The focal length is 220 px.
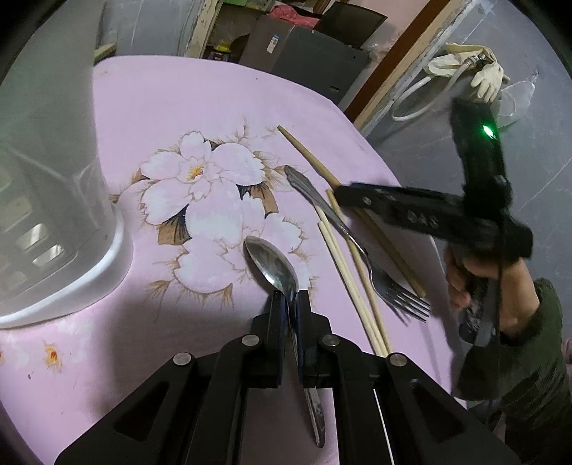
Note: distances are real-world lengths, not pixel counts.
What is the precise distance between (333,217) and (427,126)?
824 millimetres

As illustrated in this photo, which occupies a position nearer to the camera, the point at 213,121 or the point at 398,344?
the point at 398,344

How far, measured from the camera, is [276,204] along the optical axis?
6.65 inches

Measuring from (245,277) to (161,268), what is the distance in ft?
0.162

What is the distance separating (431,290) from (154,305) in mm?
256

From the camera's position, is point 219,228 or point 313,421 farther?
point 219,228

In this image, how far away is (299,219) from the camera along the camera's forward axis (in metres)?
0.171

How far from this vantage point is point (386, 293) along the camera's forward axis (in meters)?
0.170

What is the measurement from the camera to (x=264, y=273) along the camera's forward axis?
0.415ft

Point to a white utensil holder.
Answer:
[47, 200]

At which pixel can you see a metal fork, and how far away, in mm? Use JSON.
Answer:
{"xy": [358, 247], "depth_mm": 182}

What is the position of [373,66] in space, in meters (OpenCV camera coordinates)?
(0.449, -0.912, 0.807)

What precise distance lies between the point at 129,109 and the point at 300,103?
249mm

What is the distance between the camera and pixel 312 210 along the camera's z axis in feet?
0.603

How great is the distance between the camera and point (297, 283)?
0.131m

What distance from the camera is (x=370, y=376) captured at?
0.063 meters

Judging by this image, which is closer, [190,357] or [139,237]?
[190,357]

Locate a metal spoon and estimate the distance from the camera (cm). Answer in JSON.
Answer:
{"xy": [274, 267], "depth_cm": 13.0}

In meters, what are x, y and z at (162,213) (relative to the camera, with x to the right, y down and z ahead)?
(-0.079, -0.018, 0.123)

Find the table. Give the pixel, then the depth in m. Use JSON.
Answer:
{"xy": [200, 104], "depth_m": 0.192}

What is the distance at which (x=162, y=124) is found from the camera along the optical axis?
158 mm
